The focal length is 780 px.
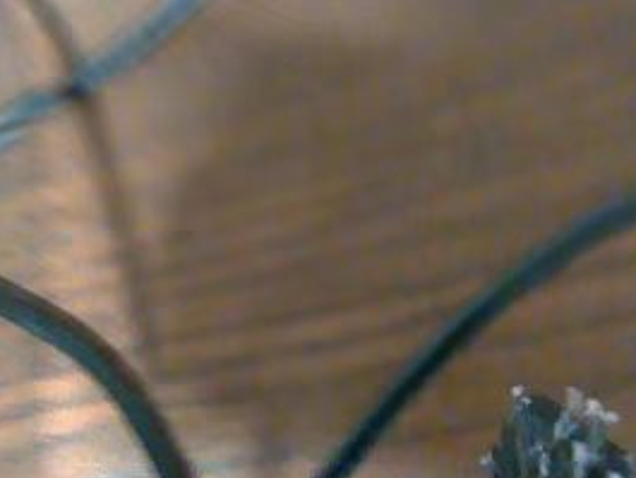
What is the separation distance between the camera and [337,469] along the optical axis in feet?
0.467

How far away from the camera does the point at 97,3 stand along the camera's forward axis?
16.3cm

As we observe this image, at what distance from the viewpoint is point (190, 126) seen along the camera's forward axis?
15.6cm

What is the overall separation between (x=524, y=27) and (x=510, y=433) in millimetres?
84

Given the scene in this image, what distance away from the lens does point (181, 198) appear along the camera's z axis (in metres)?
0.154

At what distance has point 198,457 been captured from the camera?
0.146m

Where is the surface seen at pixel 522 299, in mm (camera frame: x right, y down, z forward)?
(35, 10, 143)

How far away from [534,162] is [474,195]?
0.012 metres

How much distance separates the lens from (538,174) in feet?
0.478

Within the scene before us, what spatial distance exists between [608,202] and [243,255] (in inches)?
2.60

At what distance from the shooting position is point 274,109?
0.154 m

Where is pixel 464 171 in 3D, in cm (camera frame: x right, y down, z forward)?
(2.6, -1.3, 14.7)

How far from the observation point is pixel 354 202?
14.9cm

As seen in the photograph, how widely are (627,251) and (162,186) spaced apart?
8.6 cm

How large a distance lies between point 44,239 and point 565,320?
0.331 feet

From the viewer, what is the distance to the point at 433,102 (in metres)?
0.150

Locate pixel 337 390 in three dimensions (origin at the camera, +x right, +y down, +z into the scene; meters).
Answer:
(0.003, 0.027, 0.144)

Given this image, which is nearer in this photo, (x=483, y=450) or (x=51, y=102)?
(x=483, y=450)
